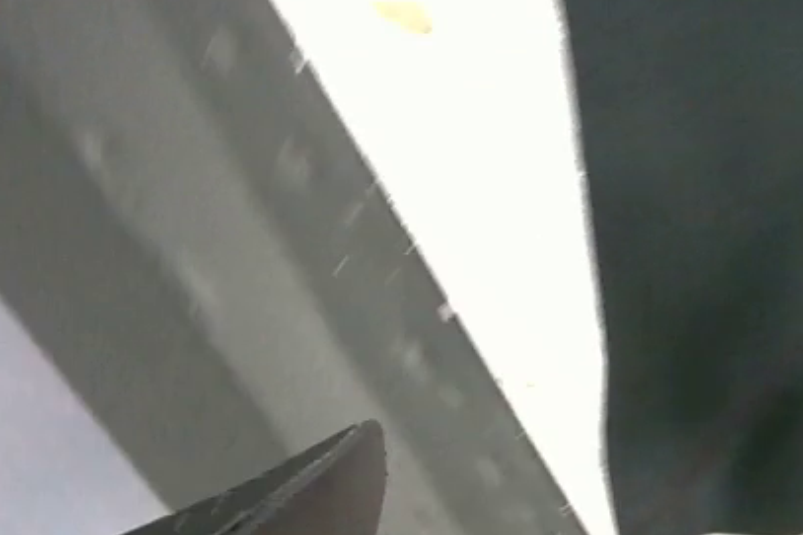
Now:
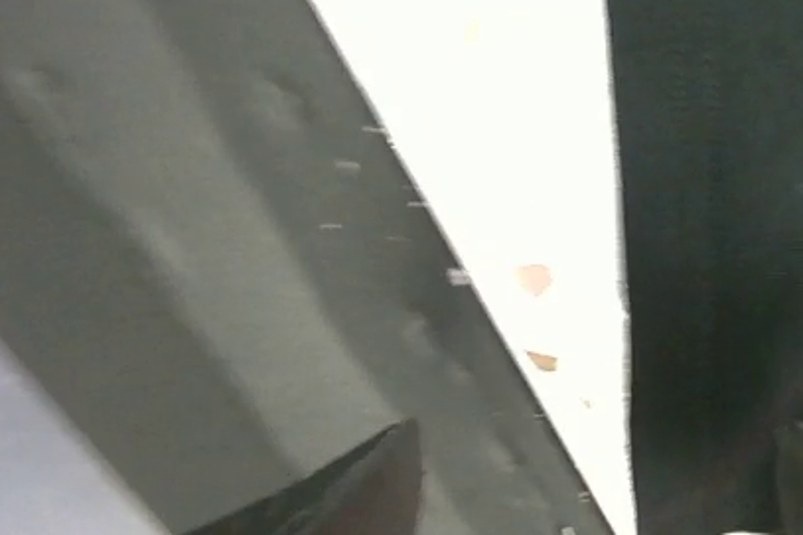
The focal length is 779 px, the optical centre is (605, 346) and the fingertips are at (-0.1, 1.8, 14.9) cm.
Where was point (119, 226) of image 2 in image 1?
[159, 262]
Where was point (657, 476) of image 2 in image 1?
[631, 482]
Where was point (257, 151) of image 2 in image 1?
[277, 203]
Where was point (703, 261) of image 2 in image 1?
[670, 276]
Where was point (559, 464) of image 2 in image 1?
[540, 479]
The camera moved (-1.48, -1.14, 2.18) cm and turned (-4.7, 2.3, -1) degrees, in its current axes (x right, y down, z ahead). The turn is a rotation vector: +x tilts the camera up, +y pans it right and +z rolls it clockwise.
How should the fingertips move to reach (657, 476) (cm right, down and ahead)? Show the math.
In image 1: (631, 482)
Lens distortion: small
Corrected for the turn = (631, 482) rotated by (4.7, -2.3, 1) degrees = (598, 417)
Parallax in x = 598 - 657 = -59 px
Pixels from centre = 598 - 605 = -7 px
Depth = (focal length * move right - pixels from centre * move ahead) / parallax = (779 * (-1.48) - (-7) * 2.18) / (-59) = (-1152.92 - (-15.26)) / (-59) = -1137.66 / (-59) = 19.3 cm
Right of the camera = (x - centre x) * depth / focal length = (657 - 605) * 19.3 / 779 = 1.3 cm
Down from the camera = (y - centre y) * depth / focal length = (476 - 346) * 19.3 / 779 = 3.2 cm
From the fingertips = (right, down, depth) - fingertips = (1.3, 3.2, 19.3) - (-0.1, 1.8, 14.9) = (1.4, 1.4, 4.4) cm
Would the fingertips close on that exact spot? no
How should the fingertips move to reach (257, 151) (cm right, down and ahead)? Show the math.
In image 1: (277, 203)
Lens distortion: small
Corrected for the turn = (277, 203) rotated by (4.7, -2.3, 1) degrees = (236, 126)
Parallax in y = 126 - 151 = -25 px
Pixels from centre = 126 - 346 = -220 px
Depth = (focal length * move down - pixels from centre * move ahead) / parallax = (779 * (-1.14) - (-220) * 2.18) / (-25) = (-888.06 - (-479.6)) / (-25) = -408.46 / (-25) = 16.3 cm
Right of the camera = (x - centre x) * depth / focal length = (257 - 605) * 16.3 / 779 = -7.3 cm
Down from the camera = (y - centre y) * depth / focal length = (151 - 346) * 16.3 / 779 = -4.1 cm
From the fingertips = (right, down, depth) - fingertips = (-7.3, -4.1, 16.3) - (-0.1, 1.8, 14.9) = (-7.2, -5.9, 1.4) cm
Would the fingertips close on that exact spot? no
